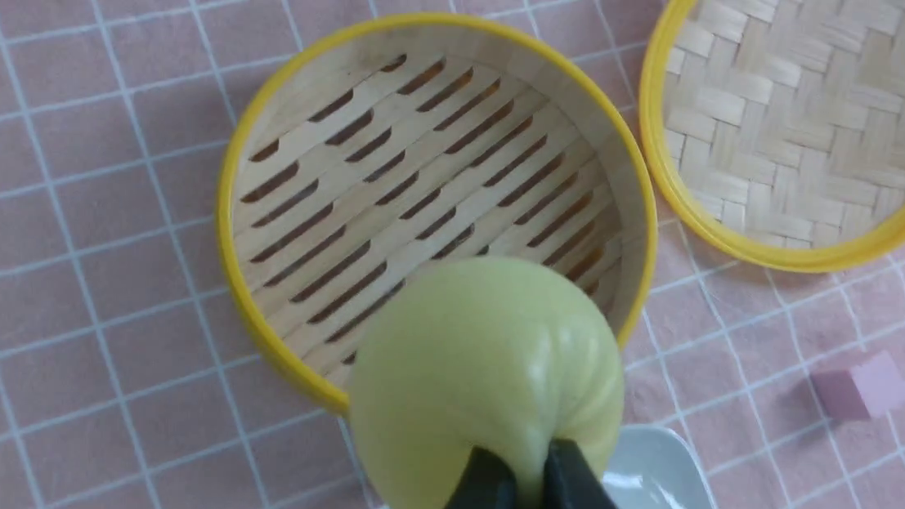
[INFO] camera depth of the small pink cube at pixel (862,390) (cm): 44.1
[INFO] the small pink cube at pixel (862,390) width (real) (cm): 3.3
